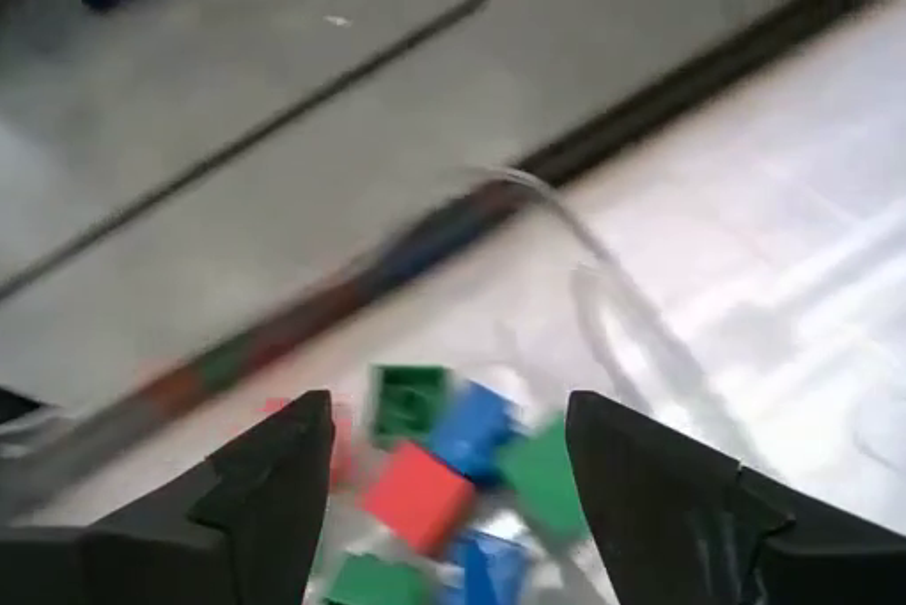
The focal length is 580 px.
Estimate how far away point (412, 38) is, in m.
1.652
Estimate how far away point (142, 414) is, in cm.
28.9
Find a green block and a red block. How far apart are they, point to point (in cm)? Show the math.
Green block: pixel (376, 593), depth ≈ 19.6 cm
Red block: pixel (417, 499), depth ≈ 20.5 cm
Difference across the image ≈ 3.3 cm
Depth difference = 20.5 - 19.6 = 0.9 cm
Straight-line distance = √(difference across the image² + depth difference²) = √(3.3² + 0.9²) = 3.4 cm
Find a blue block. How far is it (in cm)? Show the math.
Position in the image: (472, 432)
Opposite edges: (456, 469), (500, 396)
Span in the image = √((500 - 456)² + (469 - 396)²) = 85 px
Real span ≈ 3.2 cm
Distance = focal length × real span / span in the image = 580 × 3.2 / 85 = 21.8 cm
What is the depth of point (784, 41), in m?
0.292
